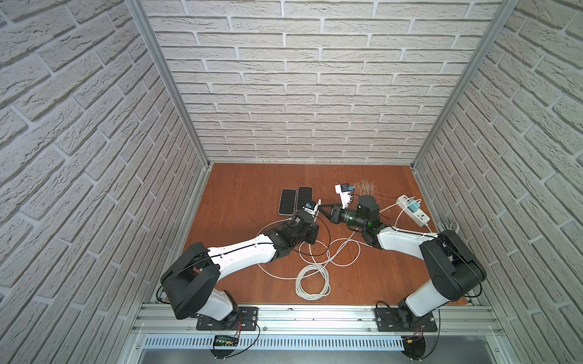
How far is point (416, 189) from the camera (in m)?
1.13
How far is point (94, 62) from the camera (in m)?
0.58
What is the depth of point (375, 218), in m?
0.71
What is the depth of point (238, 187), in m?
1.12
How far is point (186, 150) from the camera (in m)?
1.07
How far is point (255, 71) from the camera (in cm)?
88.1
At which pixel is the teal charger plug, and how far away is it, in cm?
(414, 207), 97.5 cm
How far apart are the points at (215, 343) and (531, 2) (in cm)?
143.0
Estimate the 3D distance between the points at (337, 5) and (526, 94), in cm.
63.7
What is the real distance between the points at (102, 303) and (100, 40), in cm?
72.5
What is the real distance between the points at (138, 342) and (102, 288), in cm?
24.8
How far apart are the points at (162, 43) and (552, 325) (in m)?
1.50
